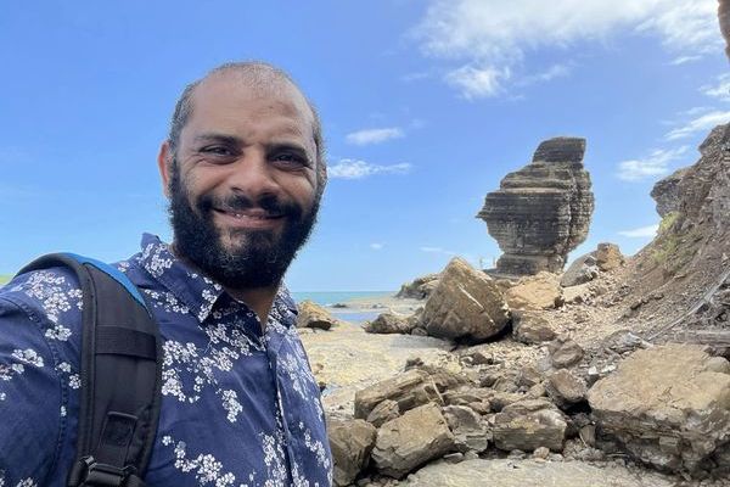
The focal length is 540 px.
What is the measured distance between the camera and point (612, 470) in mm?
4539

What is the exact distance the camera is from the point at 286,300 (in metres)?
2.51

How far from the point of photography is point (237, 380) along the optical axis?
168cm

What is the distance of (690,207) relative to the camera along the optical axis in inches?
474

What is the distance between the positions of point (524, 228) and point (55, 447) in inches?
1289

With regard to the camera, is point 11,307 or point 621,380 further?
point 621,380

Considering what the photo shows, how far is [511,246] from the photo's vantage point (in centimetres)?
3291

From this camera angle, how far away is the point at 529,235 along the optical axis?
32250 millimetres

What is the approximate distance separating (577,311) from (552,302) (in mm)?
692

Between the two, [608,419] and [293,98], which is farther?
[608,419]

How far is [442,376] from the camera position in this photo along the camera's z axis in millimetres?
6656

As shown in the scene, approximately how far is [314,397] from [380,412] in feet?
10.4

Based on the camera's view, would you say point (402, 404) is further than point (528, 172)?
No

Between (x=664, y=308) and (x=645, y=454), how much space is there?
4887 millimetres

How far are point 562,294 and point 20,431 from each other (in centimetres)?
1331

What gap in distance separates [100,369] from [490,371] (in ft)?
23.8

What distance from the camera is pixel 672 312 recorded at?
8.01 m

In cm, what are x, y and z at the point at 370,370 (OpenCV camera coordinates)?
(10, 237, 1005)

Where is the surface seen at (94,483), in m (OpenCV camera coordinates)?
(-0.58, 0.52, 1.16)

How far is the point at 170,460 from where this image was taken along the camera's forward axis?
1387 millimetres

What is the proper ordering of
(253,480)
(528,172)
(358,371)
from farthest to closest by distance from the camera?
(528,172) > (358,371) > (253,480)

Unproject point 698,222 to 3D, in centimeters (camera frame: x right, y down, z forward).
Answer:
(691, -44, 1116)

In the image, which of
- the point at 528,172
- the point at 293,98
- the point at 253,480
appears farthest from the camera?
the point at 528,172
